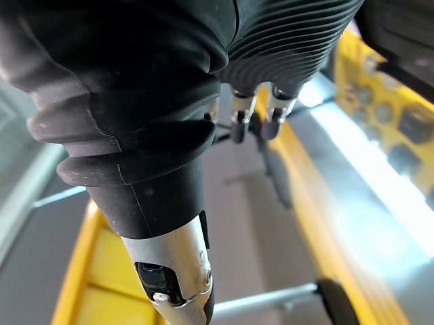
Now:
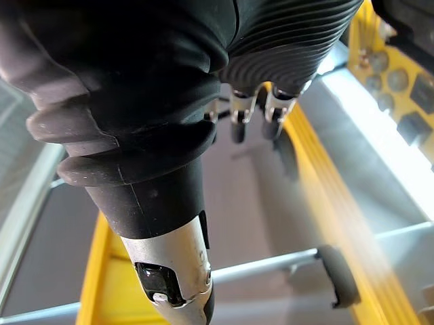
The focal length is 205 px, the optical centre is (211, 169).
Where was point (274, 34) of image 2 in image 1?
on the gripper
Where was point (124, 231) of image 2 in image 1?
on the gripper
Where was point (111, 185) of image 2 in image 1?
on the gripper
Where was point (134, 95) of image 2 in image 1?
on the gripper
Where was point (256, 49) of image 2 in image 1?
on the gripper
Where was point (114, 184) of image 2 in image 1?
on the gripper
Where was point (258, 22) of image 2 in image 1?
on the gripper
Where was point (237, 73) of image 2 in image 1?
on the gripper
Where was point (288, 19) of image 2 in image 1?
on the gripper
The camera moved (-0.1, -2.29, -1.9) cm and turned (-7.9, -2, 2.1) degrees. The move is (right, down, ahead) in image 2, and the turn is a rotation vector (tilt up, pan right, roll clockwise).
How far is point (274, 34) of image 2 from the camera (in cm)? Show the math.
In image 1: it moves with the camera, so can't triangulate
Depth ~ 8.5 cm
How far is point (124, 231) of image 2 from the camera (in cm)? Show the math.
In image 1: it moves with the camera, so can't triangulate
Depth ~ 7.8 cm
